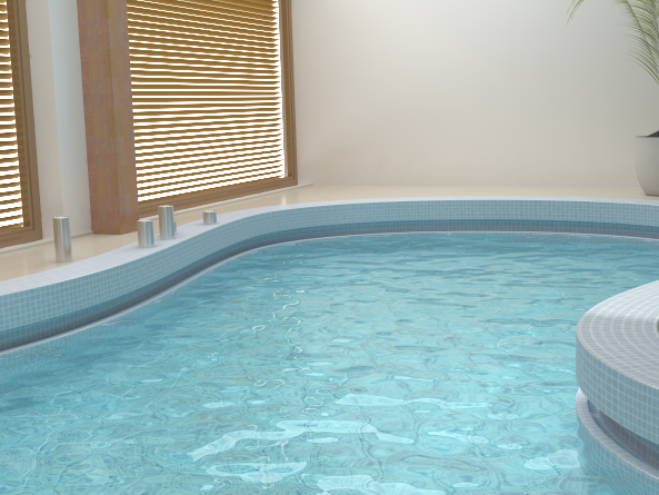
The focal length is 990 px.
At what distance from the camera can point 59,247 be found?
23.6 ft

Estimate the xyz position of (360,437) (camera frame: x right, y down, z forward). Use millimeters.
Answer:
(128, 774, 4014)

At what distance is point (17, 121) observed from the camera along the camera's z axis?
8299 millimetres

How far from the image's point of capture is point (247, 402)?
456 cm

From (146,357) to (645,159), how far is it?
6.96 meters

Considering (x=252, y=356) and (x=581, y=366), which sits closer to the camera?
(x=581, y=366)

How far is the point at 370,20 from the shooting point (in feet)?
41.7

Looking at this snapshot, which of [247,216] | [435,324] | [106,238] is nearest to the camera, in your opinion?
[435,324]

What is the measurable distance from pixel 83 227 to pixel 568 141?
615cm

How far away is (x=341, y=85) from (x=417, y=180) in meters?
1.62

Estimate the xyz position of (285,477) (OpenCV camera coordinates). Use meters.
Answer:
(-0.16, 0.84, 3.62)

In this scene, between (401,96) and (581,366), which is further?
(401,96)

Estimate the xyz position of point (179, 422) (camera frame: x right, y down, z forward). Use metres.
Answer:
(-0.65, 0.75, 4.31)

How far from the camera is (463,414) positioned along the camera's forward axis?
4254mm

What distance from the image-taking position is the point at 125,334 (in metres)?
6.02

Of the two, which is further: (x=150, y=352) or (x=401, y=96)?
(x=401, y=96)

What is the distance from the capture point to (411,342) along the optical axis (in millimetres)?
5572

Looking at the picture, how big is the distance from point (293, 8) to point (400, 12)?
149cm

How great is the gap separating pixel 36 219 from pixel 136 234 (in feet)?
2.73

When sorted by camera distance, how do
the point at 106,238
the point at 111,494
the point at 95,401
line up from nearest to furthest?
the point at 111,494
the point at 95,401
the point at 106,238

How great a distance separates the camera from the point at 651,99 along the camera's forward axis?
1154 centimetres

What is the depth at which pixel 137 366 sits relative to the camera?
17.3ft

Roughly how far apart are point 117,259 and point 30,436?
264 cm
